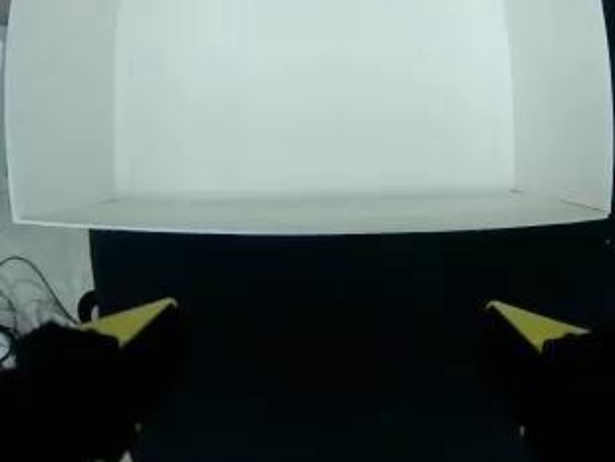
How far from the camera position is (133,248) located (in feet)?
1.222

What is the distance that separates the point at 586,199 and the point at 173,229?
0.827ft

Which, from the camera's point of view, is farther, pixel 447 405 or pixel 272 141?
pixel 447 405

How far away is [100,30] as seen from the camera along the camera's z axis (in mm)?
307

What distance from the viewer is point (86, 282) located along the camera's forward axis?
1.231 meters

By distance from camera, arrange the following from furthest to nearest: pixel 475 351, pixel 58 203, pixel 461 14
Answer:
1. pixel 475 351
2. pixel 461 14
3. pixel 58 203

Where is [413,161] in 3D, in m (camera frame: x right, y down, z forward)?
(0.089, -0.057, 0.339)

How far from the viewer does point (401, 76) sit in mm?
326

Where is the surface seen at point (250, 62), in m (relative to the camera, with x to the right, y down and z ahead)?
(-0.049, -0.141, 0.331)

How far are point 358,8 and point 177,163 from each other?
20.7 centimetres

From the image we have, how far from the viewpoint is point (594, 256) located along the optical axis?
0.348 metres

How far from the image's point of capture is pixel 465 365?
37.4 cm

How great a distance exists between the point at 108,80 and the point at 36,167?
0.128 meters

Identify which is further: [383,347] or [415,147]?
[383,347]

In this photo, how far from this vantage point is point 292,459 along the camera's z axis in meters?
0.406

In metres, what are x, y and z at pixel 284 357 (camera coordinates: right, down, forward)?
(-0.022, 0.120, 0.382)

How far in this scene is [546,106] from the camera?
0.266 m

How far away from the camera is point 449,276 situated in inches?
14.11

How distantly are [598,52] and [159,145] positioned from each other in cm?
34.7

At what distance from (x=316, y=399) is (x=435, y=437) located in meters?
0.135

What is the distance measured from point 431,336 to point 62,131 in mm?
359

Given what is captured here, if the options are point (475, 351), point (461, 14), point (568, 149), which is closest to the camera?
point (568, 149)
